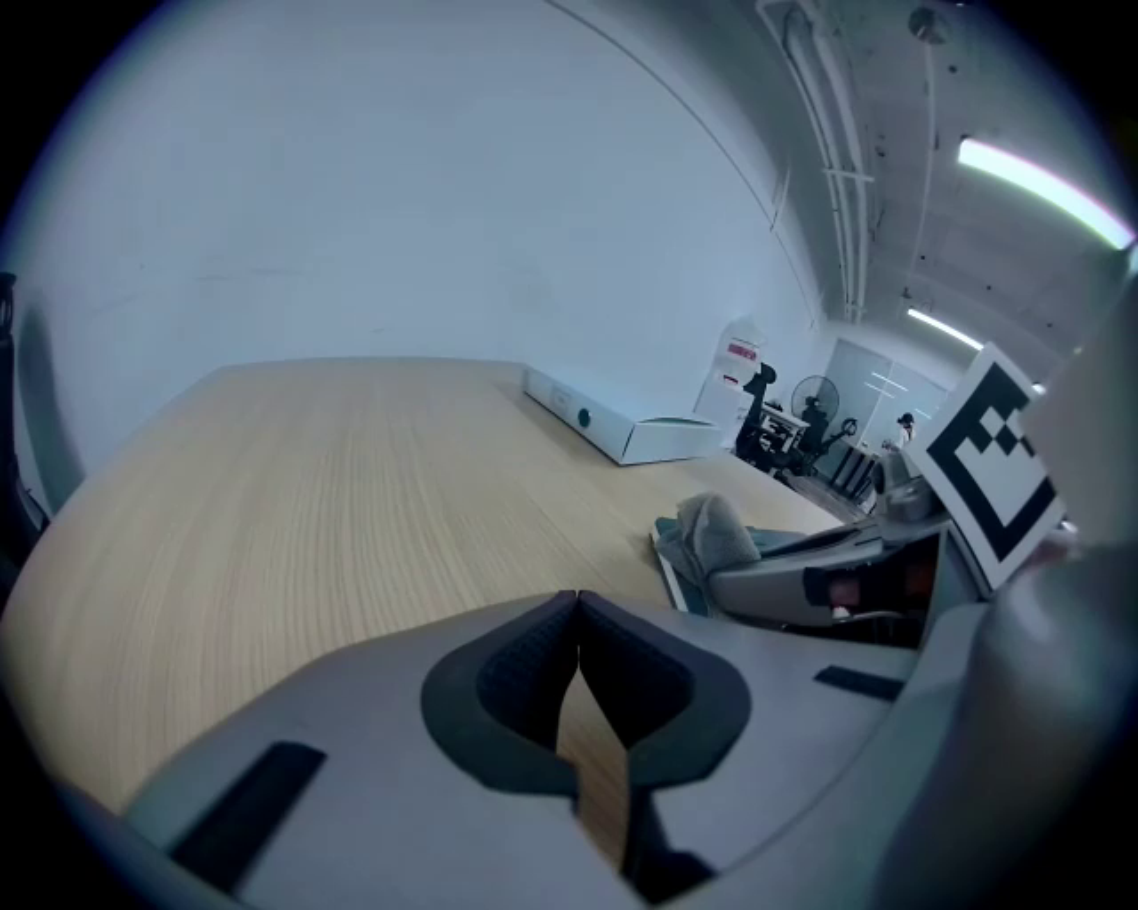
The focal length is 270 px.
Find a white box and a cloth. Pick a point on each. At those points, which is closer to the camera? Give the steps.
White box: pixel (633, 438), depth ≈ 30.9 cm
Cloth: pixel (708, 539), depth ≈ 14.7 cm
Comparison: 14.7 < 30.9
Answer: cloth
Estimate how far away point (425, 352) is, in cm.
68.9
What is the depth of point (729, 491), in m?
0.35
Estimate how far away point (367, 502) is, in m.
0.17
